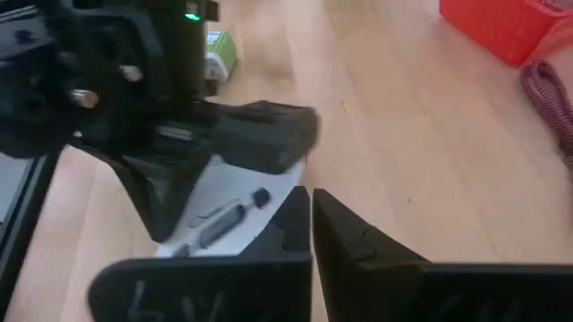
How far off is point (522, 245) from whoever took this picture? 17.2cm.
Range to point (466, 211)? 18.7cm from the camera.
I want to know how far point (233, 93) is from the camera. About 27.7cm from the camera.
